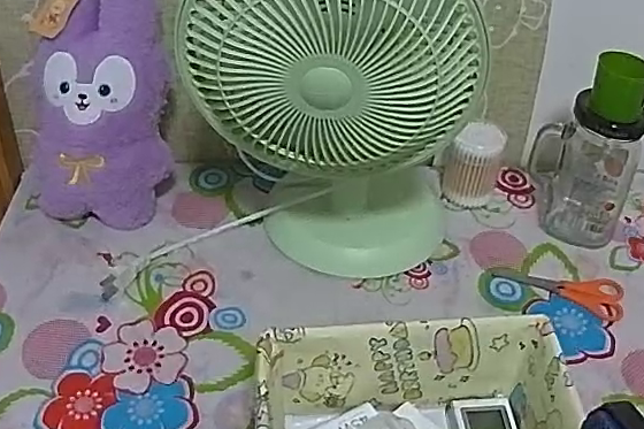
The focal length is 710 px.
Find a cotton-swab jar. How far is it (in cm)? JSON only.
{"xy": [472, 160], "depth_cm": 66.4}
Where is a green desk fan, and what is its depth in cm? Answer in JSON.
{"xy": [330, 35], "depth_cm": 43.4}
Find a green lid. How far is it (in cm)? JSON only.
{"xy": [618, 98], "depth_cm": 55.7}
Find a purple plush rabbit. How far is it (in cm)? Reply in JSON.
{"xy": [100, 154], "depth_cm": 62.7}
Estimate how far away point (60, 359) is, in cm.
54.0
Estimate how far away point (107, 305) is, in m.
0.589
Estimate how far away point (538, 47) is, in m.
0.680
